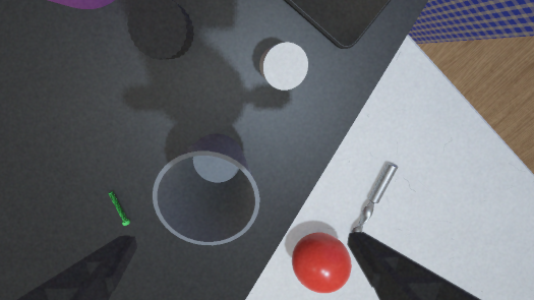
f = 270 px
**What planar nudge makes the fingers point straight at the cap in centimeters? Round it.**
6 cm left, then 7 cm up.

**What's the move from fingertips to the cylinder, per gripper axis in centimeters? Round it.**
3 cm right, then 5 cm up, then 12 cm forward.

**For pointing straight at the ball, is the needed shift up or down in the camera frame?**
Down.

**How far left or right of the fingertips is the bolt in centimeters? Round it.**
12 cm left.

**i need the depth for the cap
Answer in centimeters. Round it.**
19 cm.

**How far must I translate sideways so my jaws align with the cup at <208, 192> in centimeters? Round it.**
3 cm left.

